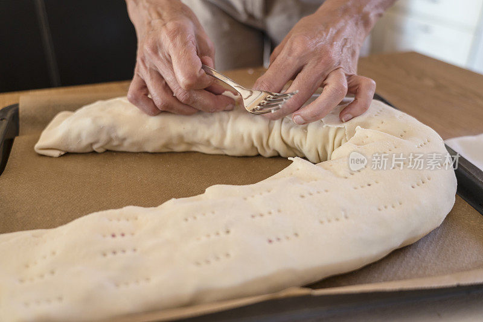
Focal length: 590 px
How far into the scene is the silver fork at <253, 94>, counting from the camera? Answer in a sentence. The distance from the camera to the silver fork at <253, 94> is 22.4 inches.
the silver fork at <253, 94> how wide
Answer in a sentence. Width-wise, the silver fork at <253, 94> comes in at 0.8 inches.
